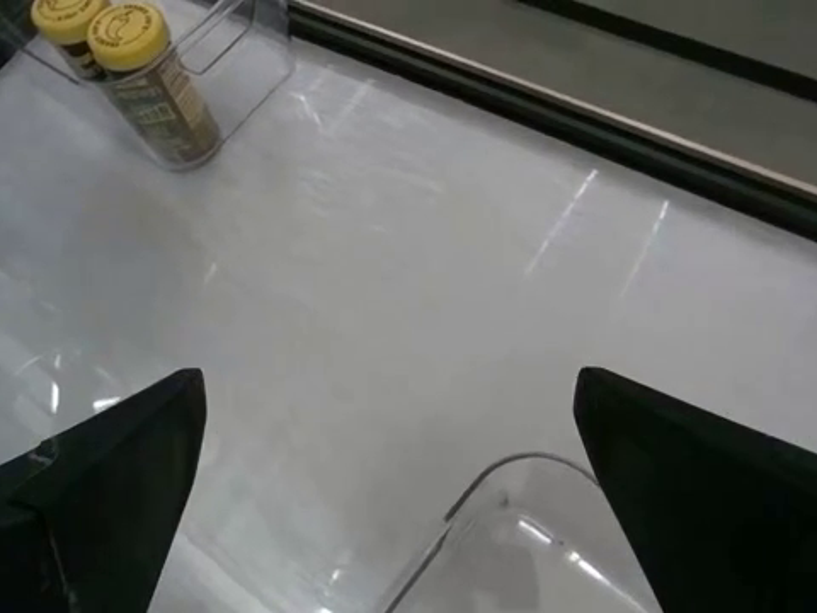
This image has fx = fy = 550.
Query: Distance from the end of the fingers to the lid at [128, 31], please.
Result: 33.0 centimetres
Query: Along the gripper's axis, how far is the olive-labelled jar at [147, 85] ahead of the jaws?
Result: 29.1 centimetres
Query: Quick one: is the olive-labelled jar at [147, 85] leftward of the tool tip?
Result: yes
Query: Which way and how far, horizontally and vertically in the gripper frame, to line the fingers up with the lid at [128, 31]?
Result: left by 14.9 centimetres and up by 9.5 centimetres
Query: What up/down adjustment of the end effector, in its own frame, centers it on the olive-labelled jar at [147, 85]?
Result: up by 6.4 centimetres
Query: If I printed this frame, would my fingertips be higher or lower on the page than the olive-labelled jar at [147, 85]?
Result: lower
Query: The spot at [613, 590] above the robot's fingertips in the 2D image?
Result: no
